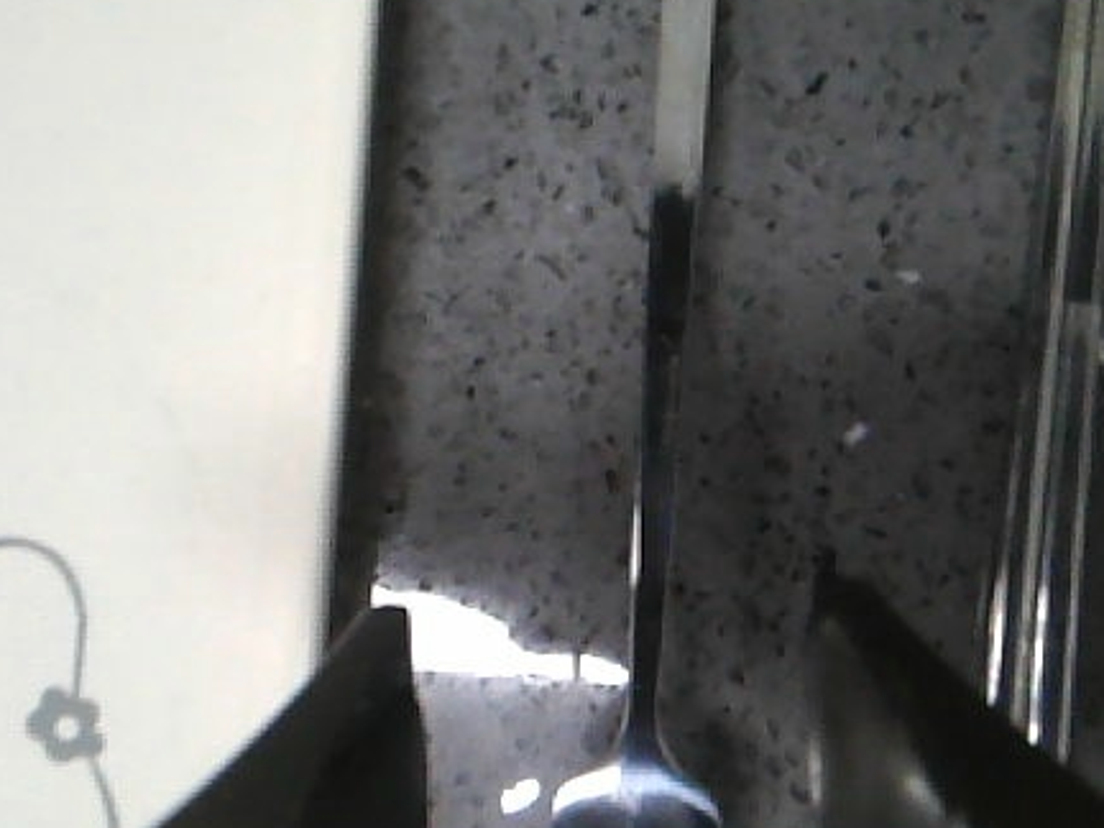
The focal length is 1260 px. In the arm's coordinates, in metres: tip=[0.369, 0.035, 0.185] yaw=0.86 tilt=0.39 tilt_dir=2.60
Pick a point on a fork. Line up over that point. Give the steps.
Fork: at (637, 824)
Spot straight below the gripper: (653, 571)
Error right in the picture ~ -0.003 m
Error up in the picture ~ -0.034 m
Picture right, in the arm's axes = (cos(yaw), sin(yaw)) = (cos(0.86), sin(0.86)) = (0.652, 0.758)
Picture up, in the arm's axes = (-sin(yaw), cos(yaw)) = (-0.758, 0.652)
Move = error right * picture right + error up * picture up = -0.003 * (0.652, 0.758) + (-0.034) * (-0.758, 0.652) = (0.024, -0.024) m
Goal = tip + move = (0.369, 0.035) + (0.024, -0.024) = (0.393, 0.011) m
Distance to move = sqrt(0.024**2 + (-0.024)**2) = 0.034 m
Lined up to begin with (within 0.02 m)? 0.034 >= 0.02, so no
